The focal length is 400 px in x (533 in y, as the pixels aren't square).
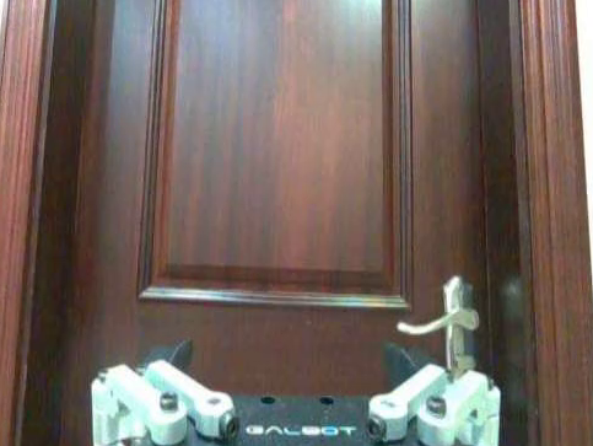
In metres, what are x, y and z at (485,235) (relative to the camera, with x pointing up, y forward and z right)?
(-0.014, 0.636, 0.292)

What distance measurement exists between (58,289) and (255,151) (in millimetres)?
347

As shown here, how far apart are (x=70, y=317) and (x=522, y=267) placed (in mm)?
666

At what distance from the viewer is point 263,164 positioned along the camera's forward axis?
0.654 m

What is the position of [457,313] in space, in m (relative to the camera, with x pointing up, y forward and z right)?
(-0.097, 0.585, 0.229)

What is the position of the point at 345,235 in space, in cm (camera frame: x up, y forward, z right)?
(-1.4, 64.1, 7.7)

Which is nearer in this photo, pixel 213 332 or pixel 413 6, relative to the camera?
pixel 213 332

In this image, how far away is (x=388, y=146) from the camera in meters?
0.657

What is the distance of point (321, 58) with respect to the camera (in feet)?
2.214

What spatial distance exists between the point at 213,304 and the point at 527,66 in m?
0.522

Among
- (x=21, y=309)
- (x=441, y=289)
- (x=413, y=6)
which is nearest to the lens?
(x=21, y=309)

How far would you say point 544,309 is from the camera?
1.731 feet

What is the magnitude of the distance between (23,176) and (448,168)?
640 millimetres

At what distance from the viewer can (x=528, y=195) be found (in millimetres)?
550

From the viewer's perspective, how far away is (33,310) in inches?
21.04

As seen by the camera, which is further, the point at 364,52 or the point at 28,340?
the point at 364,52

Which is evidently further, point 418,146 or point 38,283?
point 418,146

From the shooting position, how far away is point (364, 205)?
25.47 inches

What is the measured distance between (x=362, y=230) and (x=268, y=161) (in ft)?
0.571

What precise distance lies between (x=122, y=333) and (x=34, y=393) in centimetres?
13.2

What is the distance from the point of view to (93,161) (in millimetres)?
645

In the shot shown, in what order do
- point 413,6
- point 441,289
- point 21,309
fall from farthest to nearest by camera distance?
point 413,6
point 441,289
point 21,309

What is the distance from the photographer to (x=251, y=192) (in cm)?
64.9
